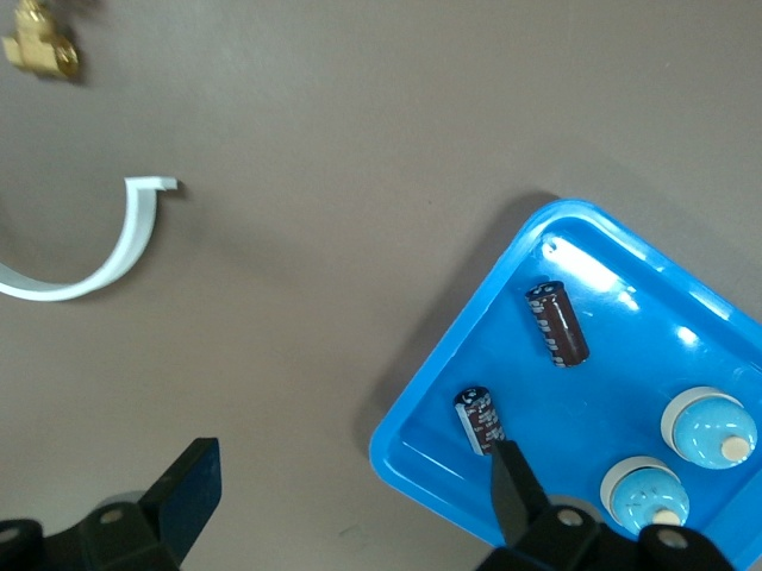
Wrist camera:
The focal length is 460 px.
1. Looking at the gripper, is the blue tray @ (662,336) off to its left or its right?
Right
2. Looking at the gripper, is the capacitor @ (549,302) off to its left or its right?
Right
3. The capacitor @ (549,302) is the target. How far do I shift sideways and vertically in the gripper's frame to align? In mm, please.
Right: 131 mm, up: 38 mm
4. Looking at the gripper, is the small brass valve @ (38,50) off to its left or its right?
Left
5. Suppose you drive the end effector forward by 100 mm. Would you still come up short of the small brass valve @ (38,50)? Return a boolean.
True
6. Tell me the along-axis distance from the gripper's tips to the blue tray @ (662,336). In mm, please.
Roughly 209 mm
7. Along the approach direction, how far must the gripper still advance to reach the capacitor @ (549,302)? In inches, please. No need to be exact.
Roughly 7 in
